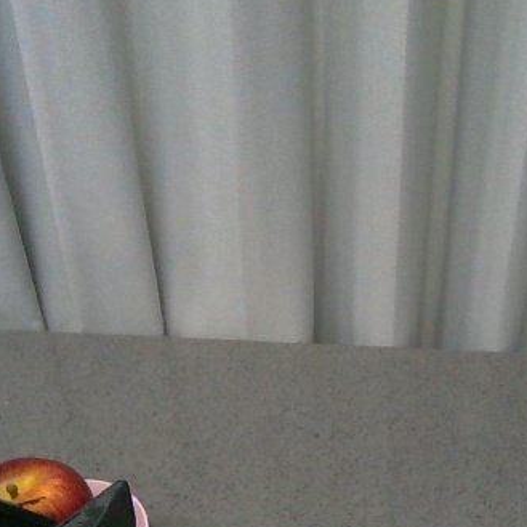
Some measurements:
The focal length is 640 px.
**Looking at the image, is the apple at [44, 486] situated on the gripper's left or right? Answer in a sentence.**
With respect to the fingers, the apple at [44, 486] is located on the left.

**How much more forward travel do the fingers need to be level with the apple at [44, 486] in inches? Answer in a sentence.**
The gripper's remaining advance to be level with the apple at [44, 486] is 8.5 inches.

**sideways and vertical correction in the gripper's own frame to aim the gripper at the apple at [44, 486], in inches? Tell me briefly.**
The gripper should go 7.2 inches left and 7.5 inches down.

